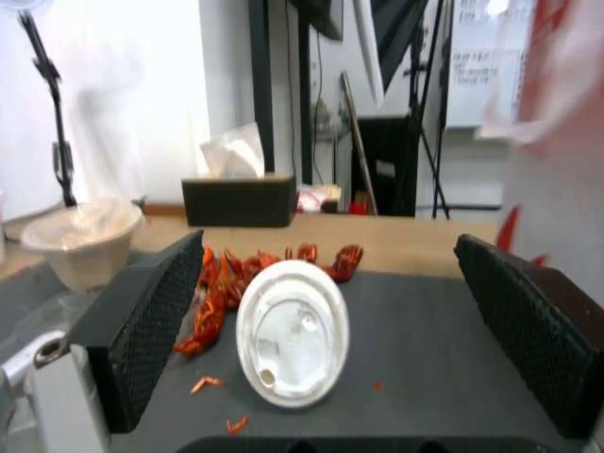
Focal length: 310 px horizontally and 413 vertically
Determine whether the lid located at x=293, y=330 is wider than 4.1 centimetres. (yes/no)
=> Yes.
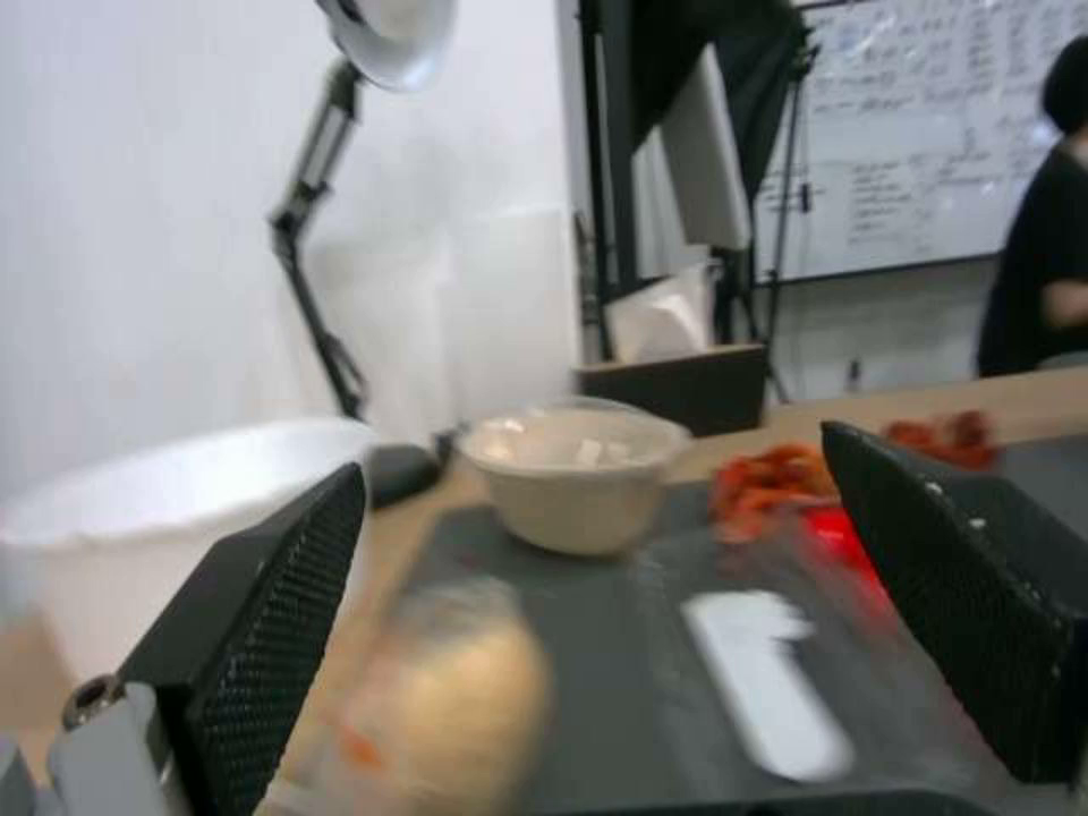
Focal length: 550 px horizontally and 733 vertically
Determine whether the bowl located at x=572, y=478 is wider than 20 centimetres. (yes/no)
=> No.
